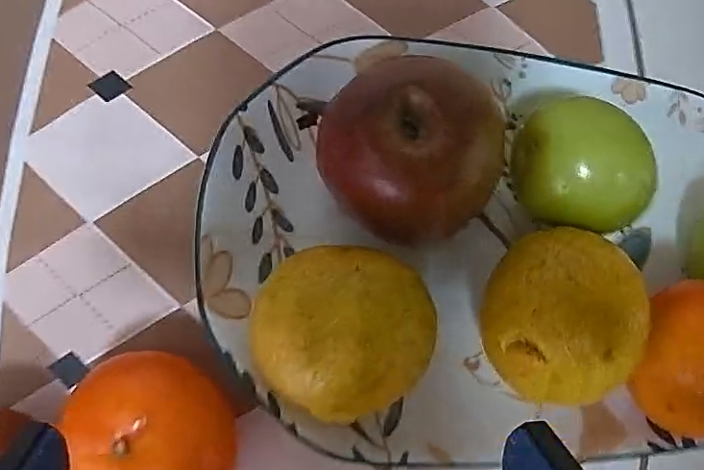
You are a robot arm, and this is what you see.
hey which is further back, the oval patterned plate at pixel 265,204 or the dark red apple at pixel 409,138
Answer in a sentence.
Of the oval patterned plate at pixel 265,204 and the dark red apple at pixel 409,138, the one sitting further away is the oval patterned plate.
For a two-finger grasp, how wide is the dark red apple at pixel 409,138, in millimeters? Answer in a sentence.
The width of the dark red apple at pixel 409,138 is 58 mm.
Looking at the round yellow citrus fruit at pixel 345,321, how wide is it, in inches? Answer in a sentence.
The estimated width of the round yellow citrus fruit at pixel 345,321 is 2.1 in.
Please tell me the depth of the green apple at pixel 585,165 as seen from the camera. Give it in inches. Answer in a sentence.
The camera is separated from the green apple at pixel 585,165 by 7.1 in.
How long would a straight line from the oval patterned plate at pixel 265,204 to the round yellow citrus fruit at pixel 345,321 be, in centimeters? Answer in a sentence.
The estimated distance from the round yellow citrus fruit at pixel 345,321 to the oval patterned plate at pixel 265,204 is 6.9 cm.
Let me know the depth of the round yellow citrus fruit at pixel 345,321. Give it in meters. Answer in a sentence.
In camera coordinates, the round yellow citrus fruit at pixel 345,321 has a depth of 0.164 m.
